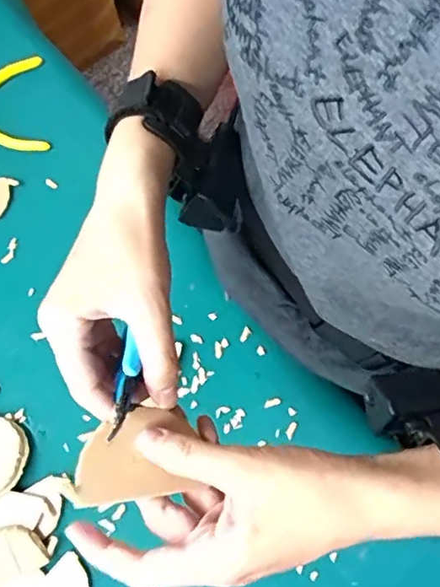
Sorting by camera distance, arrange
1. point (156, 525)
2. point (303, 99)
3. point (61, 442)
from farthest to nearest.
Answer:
point (61, 442) > point (156, 525) > point (303, 99)

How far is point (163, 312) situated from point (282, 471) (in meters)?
0.094

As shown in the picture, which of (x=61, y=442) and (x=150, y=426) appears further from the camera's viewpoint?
(x=61, y=442)

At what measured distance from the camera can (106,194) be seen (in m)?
0.296

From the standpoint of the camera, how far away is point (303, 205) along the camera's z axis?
260 mm

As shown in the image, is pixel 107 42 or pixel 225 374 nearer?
pixel 225 374

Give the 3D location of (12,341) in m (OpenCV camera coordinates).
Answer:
(-0.193, 0.045, 0.507)

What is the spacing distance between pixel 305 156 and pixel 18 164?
1.323 feet

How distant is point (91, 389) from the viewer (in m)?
0.278

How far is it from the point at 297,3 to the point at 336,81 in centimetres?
3.0

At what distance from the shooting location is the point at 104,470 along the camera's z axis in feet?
0.884

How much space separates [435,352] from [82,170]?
380mm

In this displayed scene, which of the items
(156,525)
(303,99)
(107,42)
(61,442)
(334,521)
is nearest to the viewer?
(303,99)

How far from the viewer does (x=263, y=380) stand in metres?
0.492

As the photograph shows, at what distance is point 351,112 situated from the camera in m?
0.197

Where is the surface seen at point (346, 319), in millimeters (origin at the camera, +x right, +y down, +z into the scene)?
(73, 15, 316)

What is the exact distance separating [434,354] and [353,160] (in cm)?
16.7

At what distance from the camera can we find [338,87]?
0.195 metres

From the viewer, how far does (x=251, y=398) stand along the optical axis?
0.489 metres

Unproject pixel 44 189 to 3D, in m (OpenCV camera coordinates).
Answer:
(-0.177, -0.105, 0.540)

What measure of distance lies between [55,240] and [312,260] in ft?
1.066

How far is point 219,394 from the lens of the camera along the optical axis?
492 millimetres

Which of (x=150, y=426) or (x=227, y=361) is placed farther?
(x=227, y=361)
